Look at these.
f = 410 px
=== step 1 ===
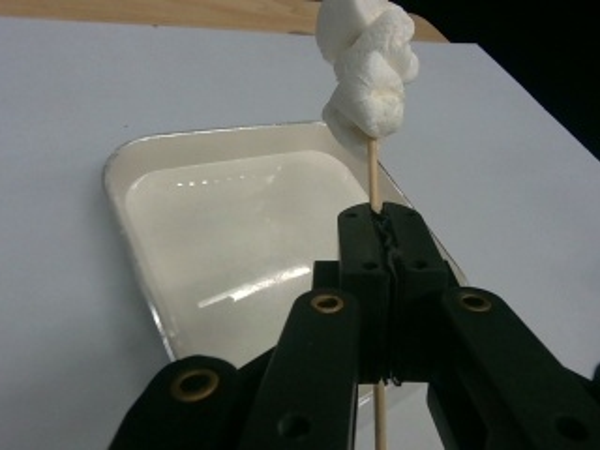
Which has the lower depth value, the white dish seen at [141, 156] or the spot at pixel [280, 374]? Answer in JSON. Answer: {"result": "spot at pixel [280, 374]"}
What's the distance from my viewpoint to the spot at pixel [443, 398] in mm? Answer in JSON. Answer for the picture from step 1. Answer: {"result_mm": 71}
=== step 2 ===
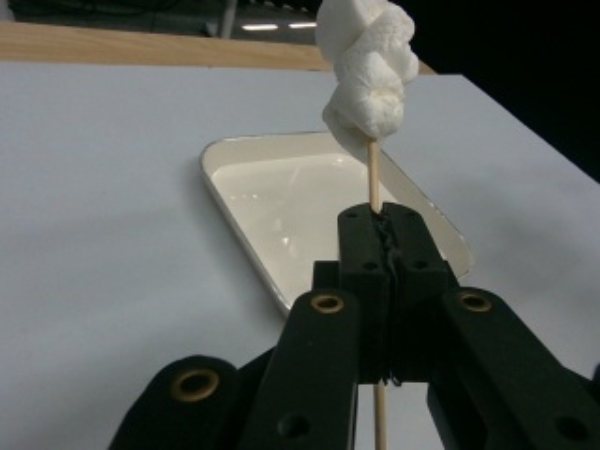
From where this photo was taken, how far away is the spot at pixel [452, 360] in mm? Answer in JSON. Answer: {"result_mm": 65}
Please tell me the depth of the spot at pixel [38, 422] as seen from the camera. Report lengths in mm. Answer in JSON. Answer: {"result_mm": 156}
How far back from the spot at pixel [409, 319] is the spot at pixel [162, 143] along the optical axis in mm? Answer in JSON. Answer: {"result_mm": 202}
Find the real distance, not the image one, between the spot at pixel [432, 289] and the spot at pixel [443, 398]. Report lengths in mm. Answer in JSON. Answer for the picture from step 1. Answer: {"result_mm": 20}
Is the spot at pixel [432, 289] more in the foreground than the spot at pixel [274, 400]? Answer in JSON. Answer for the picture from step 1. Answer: {"result": false}
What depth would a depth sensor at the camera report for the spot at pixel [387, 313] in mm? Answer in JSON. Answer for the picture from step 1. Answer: {"result_mm": 79}
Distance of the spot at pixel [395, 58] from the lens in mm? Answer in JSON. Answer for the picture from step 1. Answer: {"result_mm": 97}
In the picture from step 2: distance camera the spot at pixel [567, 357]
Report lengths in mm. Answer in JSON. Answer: {"result_mm": 253}
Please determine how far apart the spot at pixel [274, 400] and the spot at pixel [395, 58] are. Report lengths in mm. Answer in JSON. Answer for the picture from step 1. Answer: {"result_mm": 81}
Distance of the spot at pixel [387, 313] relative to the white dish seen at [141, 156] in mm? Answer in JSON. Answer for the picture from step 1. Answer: {"result_mm": 161}
